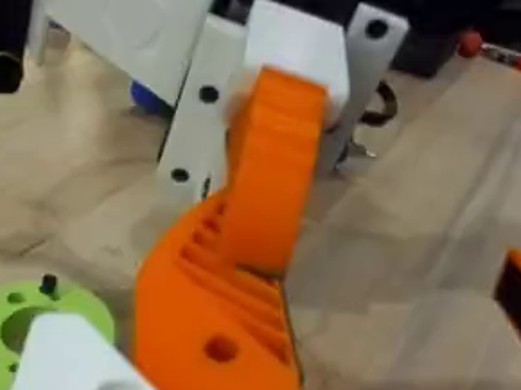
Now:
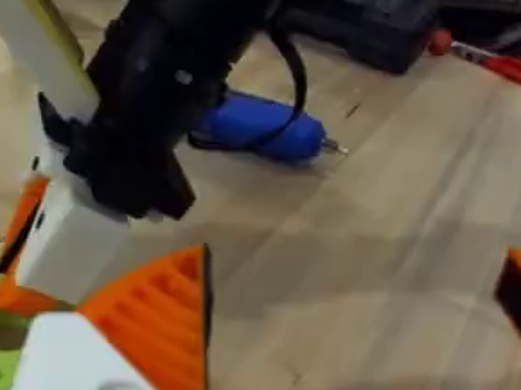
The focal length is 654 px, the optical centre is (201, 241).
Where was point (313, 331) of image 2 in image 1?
[341, 336]
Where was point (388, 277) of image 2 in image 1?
[418, 282]
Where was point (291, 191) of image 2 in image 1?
[317, 196]
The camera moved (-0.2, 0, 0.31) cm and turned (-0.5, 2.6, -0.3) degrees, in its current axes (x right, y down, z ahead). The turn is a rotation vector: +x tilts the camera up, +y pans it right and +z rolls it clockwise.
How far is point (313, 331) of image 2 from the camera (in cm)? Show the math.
Match in image 1: (341, 336)
Lens distortion: small
With the camera's turn undone = (341, 336) rotated by (0.5, -2.6, 0.3) degrees = (310, 330)
Parallax in x = 310 - 313 = -3 px, too small to triangulate
Depth by eye ≈ 41.0 cm
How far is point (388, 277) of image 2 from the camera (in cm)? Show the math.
Match in image 1: (418, 282)
Lens distortion: small
With the camera's turn undone = (418, 282) rotated by (0.5, -2.6, 0.3) degrees = (385, 277)
Parallax in x = 385 - 388 = -3 px, too small to triangulate
Depth by eye ≈ 46.5 cm
